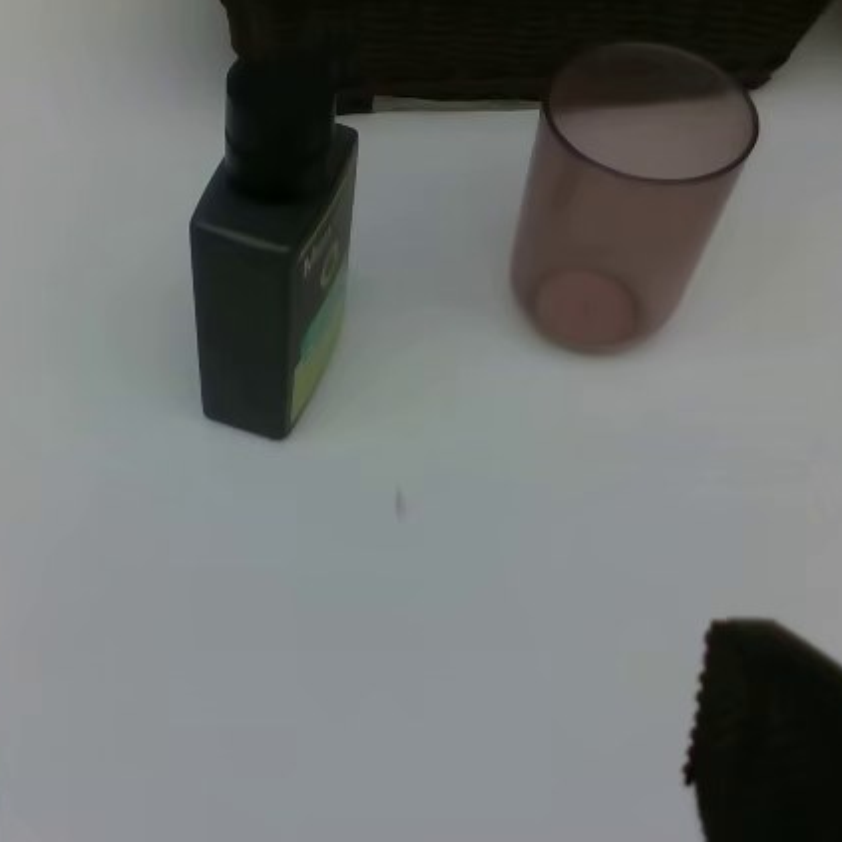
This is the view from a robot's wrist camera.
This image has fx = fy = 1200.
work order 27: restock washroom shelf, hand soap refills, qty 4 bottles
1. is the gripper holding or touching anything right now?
no, nothing visible
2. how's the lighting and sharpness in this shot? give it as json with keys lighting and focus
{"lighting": "dim", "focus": "soft, a bit blurry"}
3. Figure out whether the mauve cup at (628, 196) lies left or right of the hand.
right
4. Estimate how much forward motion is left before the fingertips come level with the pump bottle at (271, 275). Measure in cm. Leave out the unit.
23
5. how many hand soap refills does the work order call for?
it calls for 4 bottles.
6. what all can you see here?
a dark bottle with a green label, a see-through mauve cup, part of a dark woven basket and a dark gripper part, all around a white surface.
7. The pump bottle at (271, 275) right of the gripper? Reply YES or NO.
NO
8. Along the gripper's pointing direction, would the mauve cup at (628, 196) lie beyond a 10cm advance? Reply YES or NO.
YES
